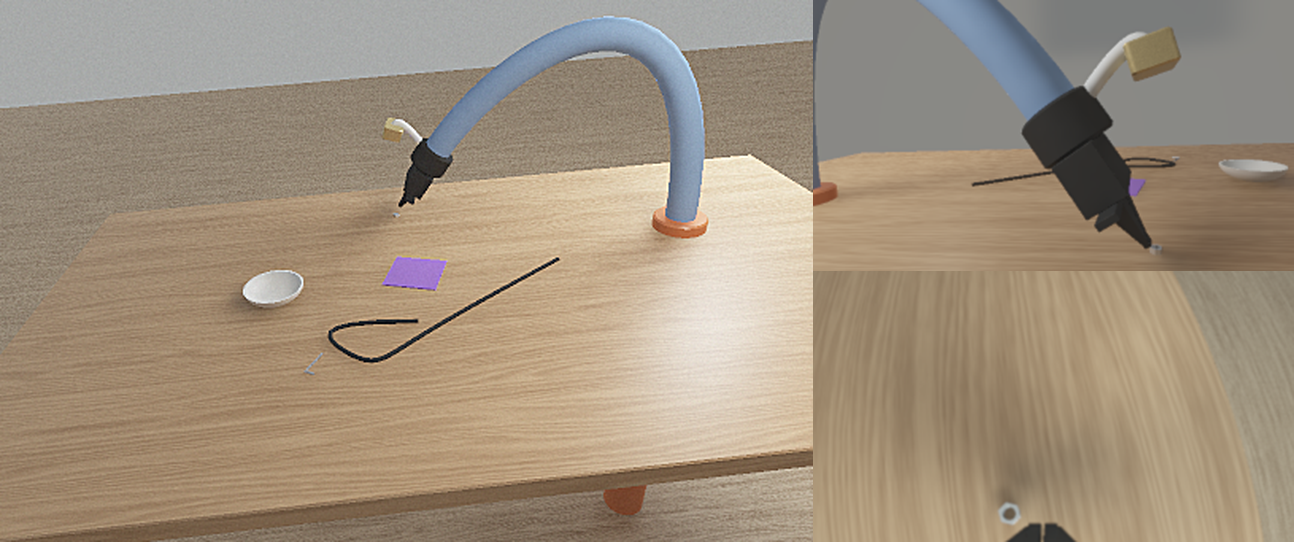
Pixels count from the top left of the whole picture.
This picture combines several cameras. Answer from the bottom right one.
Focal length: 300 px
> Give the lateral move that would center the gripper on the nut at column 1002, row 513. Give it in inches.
The side offset from the fingertips to the nut at column 1002, row 513 works out to 0.8 inches left.
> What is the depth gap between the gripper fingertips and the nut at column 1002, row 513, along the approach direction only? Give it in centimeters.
For the fingertips to be even with the nut at column 1002, row 513, the arm must advance 1.1 centimeters.
